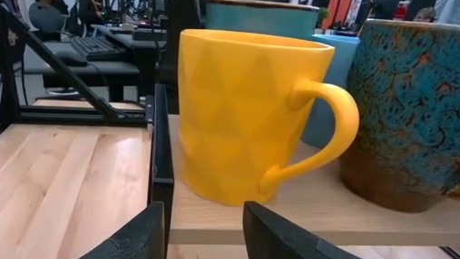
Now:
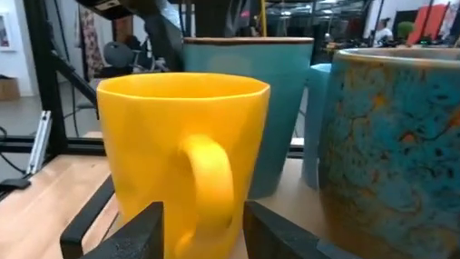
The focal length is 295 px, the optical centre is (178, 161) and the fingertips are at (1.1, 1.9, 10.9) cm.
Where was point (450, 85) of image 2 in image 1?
out of view
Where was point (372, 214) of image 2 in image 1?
[401, 150]
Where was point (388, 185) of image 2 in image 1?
[420, 126]
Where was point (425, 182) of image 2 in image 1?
[451, 121]
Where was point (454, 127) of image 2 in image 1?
out of view
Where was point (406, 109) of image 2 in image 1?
[446, 65]
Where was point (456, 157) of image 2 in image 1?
out of view
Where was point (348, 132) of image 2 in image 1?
[389, 85]
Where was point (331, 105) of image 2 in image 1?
[370, 64]
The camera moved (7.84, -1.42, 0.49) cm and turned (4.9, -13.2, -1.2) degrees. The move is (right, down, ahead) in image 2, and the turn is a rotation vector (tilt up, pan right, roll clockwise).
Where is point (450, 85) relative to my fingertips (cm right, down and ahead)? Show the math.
In image 1: out of view, so can't triangulate
Depth by eye ≈ 9.8 cm
Right of the camera = (x − centre x) × depth / focal length = (450 − 178) × 9.8 / 295 = 9.0 cm
Down from the camera = (y − centre y) × depth / focal length = (85 − 161) × 9.8 / 295 = -2.5 cm
Offset = (right, down, depth) − fingertips = (9.0, -2.5, 9.8) − (1.1, 1.9, 10.9) = (7.9, -4.4, -1.1) cm
Between the fingers? no
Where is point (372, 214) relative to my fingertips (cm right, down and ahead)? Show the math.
In image 1: (401, 150)
Lens distortion: small
Corrected for the turn = (401, 150) rotated by (-4.9, 13.2, 1.2) degrees = (534, 182)
Shift in x = 534 − 372 = 162 px
Pixels from centre = 534 − 178 = 356 px
Depth = (focal length × move right − pixels from centre × move ahead) / shift = (295 × 7.84 − 356 × 0.49) / 162 = (2312.8 − 174.44) / 162 = 2138.36 / 162 = 13.2 cm
Right of the camera = (x − centre x) × depth / focal length = (372 − 178) × 13.2 / 295 = 8.7 cm
Down from the camera = (y − centre y) × depth / focal length = (214 − 161) × 13.2 / 295 = 2.4 cm
Offset = (right, down, depth) − fingertips = (8.7, 2.4, 13.2) − (1.1, 1.9, 10.9) = (7.6, 0.5, 2.3) cm
Between the fingers? no
